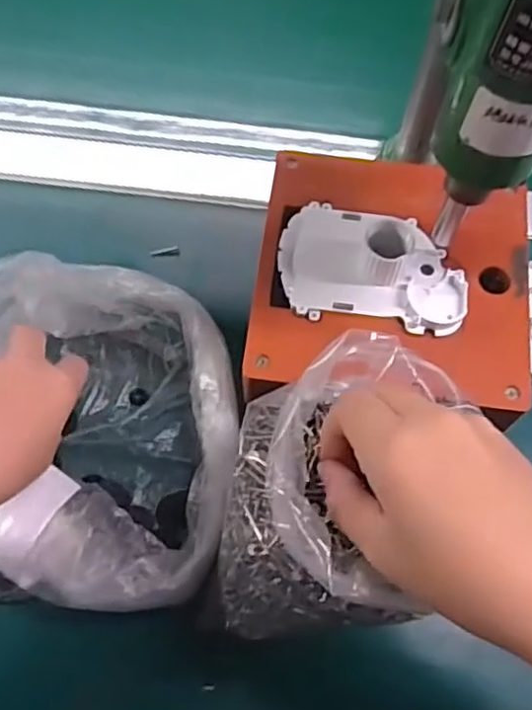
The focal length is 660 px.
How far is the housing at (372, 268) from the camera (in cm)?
35.5
